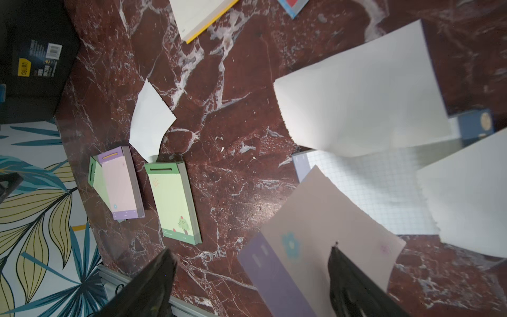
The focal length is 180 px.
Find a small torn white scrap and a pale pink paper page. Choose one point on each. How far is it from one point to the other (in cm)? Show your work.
Small torn white scrap: pixel (154, 118), depth ≈ 31.9 cm
Pale pink paper page: pixel (117, 178), depth ≈ 38.9 cm
Gap in the image plane ≈ 16.2 cm
Depth gap = 38.9 - 31.9 = 7.0 cm
Distance = √(gap in the image plane² + depth gap²) = √(16.2² + 7.0²) = 17.6 cm
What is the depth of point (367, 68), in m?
0.158
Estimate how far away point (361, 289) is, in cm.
6.8
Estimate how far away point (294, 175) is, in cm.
21.9
